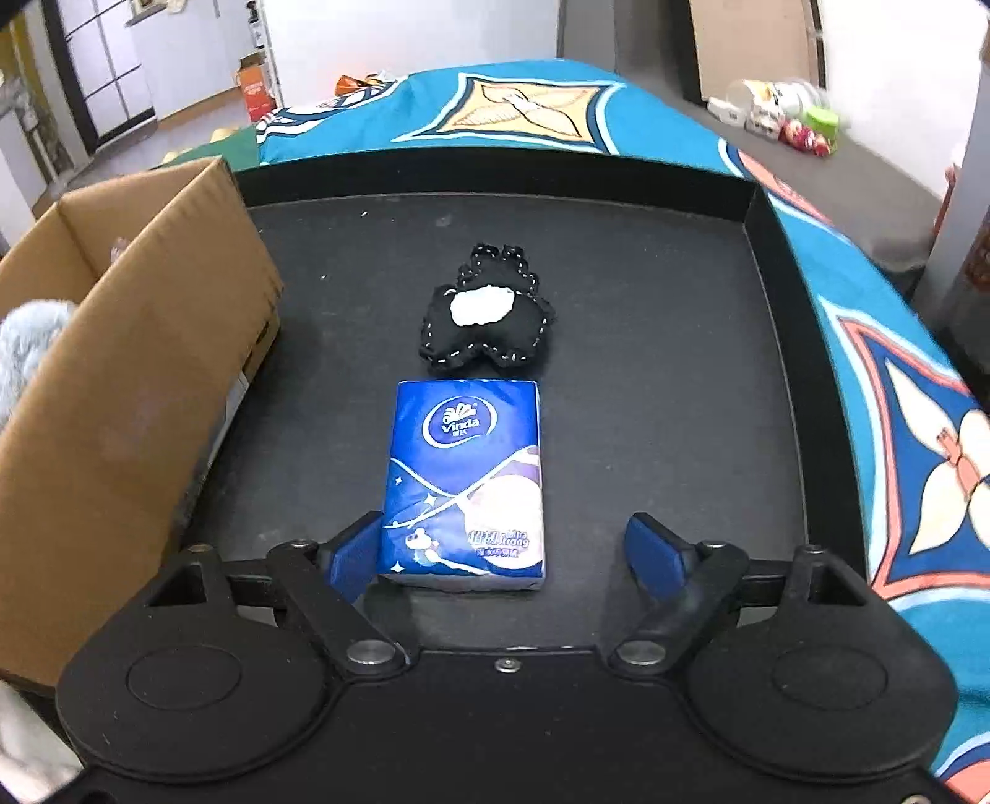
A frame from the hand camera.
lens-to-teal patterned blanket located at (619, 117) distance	336 millimeters
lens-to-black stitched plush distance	179 millimeters
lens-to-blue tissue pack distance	129 millimeters
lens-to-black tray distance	182 millimeters
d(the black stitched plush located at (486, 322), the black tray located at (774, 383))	129 millimeters
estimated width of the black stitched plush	52 millimeters
